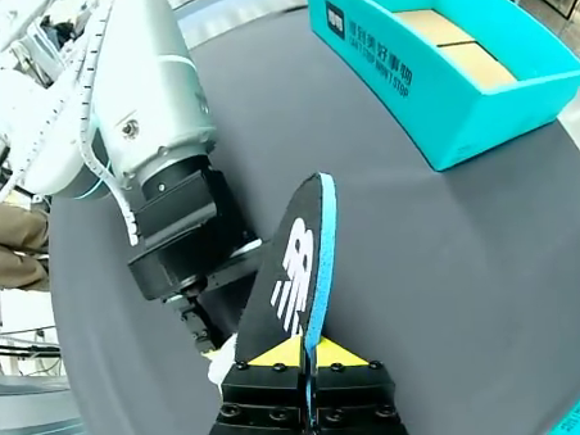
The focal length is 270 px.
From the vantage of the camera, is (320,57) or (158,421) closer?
(158,421)

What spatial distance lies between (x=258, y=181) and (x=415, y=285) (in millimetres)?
214

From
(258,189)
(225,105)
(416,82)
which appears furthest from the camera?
(225,105)

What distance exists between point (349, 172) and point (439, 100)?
132 mm

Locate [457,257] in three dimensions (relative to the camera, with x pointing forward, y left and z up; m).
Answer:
(0.248, -0.179, -0.040)

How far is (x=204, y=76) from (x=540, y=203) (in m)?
0.57

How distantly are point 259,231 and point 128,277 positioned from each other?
200 millimetres

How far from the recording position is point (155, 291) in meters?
0.14

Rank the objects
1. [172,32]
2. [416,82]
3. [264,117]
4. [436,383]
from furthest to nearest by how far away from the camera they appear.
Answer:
[264,117], [416,82], [436,383], [172,32]

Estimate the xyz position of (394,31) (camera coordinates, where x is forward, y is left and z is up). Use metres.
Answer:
(0.220, -0.104, 0.200)

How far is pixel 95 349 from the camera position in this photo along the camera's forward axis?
292mm

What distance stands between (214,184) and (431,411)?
30.1cm

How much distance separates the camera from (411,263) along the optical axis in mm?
257

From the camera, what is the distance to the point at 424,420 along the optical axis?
0.640 feet

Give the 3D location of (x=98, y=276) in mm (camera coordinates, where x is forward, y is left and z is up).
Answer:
(330, 297, -83)

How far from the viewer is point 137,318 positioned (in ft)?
0.96

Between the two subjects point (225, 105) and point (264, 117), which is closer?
point (264, 117)

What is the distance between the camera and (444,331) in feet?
0.74

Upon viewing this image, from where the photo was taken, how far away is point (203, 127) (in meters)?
0.19

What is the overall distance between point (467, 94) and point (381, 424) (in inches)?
9.32

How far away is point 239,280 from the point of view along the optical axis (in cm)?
28.6

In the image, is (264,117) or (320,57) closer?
(264,117)

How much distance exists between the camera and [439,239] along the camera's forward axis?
258mm
